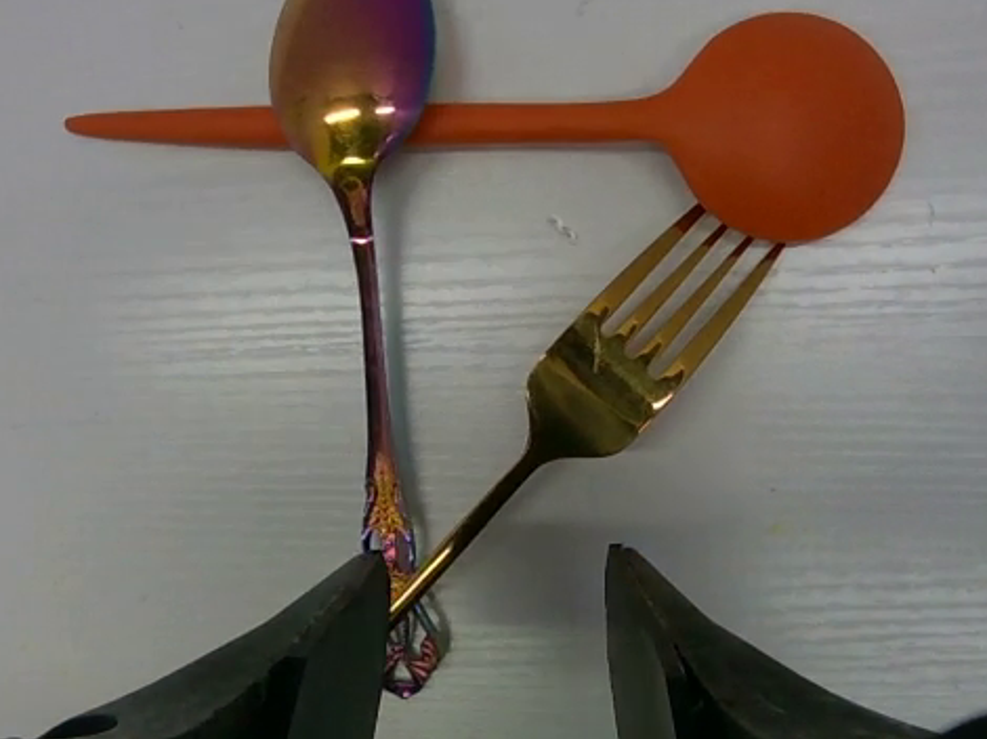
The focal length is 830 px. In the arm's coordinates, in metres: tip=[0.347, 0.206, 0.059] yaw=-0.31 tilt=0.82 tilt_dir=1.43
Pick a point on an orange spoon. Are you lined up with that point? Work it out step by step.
Orange spoon: at (773, 122)
Going straight down, the gripper lands at: (526, 542)
Offset right in the image ≈ 0.050 m
Offset up in the image ≈ 0.081 m
Image right, in the arm's axes = (cos(yaw), sin(yaw)) = (cos(-0.31), sin(-0.31)) = (0.952, -0.305)
Image up, in the arm's axes = (-sin(yaw), cos(yaw)) = (0.305, 0.952)
Move = offset right × image right + offset up × image up = 0.050 × (0.952, -0.305) + 0.081 × (0.305, 0.952) = (0.072, 0.062) m
Goal = tip + move = (0.347, 0.206) + (0.072, 0.062) = (0.419, 0.268) m
Distance to move = √(0.072² + 0.062²) = 0.095 m
Lined up (within 0.02 m)? 0.095 ≥ 0.02, so no
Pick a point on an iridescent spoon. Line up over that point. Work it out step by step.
Iridescent spoon: at (360, 206)
Going straight down, the gripper lands at: (526, 542)
Offset right in the image ≈ -0.028 m
Offset up in the image ≈ 0.069 m
Image right, in the arm's axes = (cos(yaw), sin(yaw)) = (cos(-0.31), sin(-0.31)) = (0.952, -0.305)
Image up, in the arm's axes = (-sin(yaw), cos(yaw)) = (0.305, 0.952)
Move = offset right × image right + offset up × image up = -0.028 × (0.952, -0.305) + 0.069 × (0.305, 0.952) = (-0.006, 0.074) m
Goal = tip + move = (0.347, 0.206) + (-0.006, 0.074) = (0.341, 0.280) m
Distance to move = √((-0.006)² + 0.074²) = 0.074 m
Lined up to begin with (within 0.02 m)? 0.074 ≥ 0.02, so no
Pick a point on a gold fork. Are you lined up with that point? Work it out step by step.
Gold fork: at (601, 385)
Going straight down, the gripper lands at: (526, 542)
Offset right in the image ≈ 0.019 m
Offset up in the image ≈ 0.033 m
Image right, in the arm's axes = (cos(yaw), sin(yaw)) = (cos(-0.31), sin(-0.31)) = (0.952, -0.305)
Image up, in the arm's axes = (-sin(yaw), cos(yaw)) = (0.305, 0.952)
Move = offset right × image right + offset up × image up = 0.019 × (0.952, -0.305) + 0.033 × (0.305, 0.952) = (0.028, 0.026) m
Goal = tip + move = (0.347, 0.206) + (0.028, 0.026) = (0.375, 0.232) m
Distance to move = √(0.028² + 0.026²) = 0.038 m
Lined up (within 0.02 m)? 0.038 ≥ 0.02, so no
